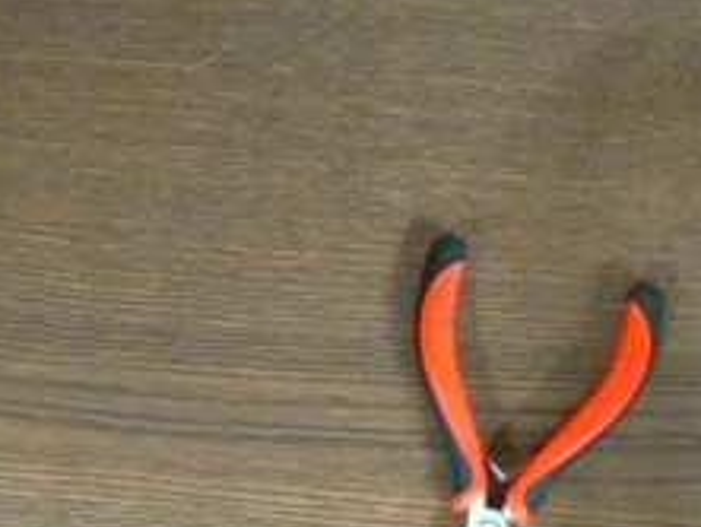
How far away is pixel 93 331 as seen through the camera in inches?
12.85

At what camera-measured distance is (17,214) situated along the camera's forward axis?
0.333 metres

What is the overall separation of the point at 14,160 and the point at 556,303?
180 millimetres

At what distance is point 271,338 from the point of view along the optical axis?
325 mm

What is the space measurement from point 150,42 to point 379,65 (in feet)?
0.246

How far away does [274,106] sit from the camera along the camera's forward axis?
1.107ft

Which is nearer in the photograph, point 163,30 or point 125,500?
point 125,500

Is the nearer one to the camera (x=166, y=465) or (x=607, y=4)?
(x=166, y=465)

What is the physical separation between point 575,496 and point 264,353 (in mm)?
107

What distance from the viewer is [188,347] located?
325 mm

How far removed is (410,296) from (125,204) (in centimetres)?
9.6

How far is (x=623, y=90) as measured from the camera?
33.7cm

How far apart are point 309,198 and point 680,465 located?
0.469 feet

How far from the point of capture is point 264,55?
0.340m

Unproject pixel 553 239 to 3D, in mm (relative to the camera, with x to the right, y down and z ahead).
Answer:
(64, -7, 330)

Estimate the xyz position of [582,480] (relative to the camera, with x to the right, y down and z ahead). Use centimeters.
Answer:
(7.2, 6.8, 31.8)

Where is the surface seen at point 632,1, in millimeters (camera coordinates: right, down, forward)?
(91, -84, 342)

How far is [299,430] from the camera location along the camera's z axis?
1.052ft

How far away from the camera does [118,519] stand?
31.7 centimetres

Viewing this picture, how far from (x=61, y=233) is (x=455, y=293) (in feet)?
0.417

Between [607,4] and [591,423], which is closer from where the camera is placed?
[591,423]
